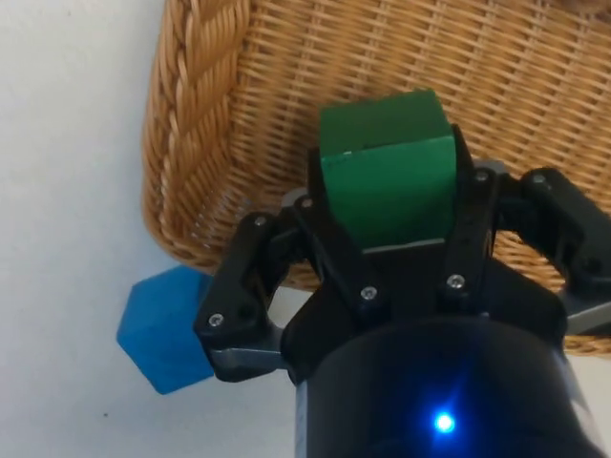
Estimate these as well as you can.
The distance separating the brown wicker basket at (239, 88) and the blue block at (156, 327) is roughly 134 millimeters.
